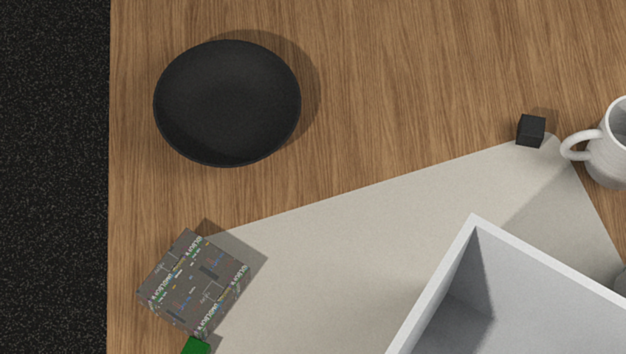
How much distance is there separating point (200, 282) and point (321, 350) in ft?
0.438

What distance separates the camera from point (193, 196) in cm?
107.3

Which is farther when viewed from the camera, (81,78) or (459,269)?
(81,78)

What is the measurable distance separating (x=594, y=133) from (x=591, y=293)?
0.227m

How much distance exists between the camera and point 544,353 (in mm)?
1007

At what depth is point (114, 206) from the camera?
1.065m

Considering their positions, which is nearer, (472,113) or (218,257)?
(218,257)

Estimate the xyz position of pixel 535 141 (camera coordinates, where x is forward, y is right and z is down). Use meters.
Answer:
(1.095, 0.233, -0.037)

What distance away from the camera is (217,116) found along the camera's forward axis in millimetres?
1110

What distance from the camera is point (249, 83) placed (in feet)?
3.699

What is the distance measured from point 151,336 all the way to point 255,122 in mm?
254

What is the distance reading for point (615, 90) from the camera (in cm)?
114.4

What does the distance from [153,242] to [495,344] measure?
1.155ft

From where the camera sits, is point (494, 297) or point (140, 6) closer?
point (494, 297)

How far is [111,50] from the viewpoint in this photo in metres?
1.148

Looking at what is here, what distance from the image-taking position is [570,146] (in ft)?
3.446

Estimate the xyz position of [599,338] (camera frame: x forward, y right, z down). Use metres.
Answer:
(0.924, 0.253, 0.143)
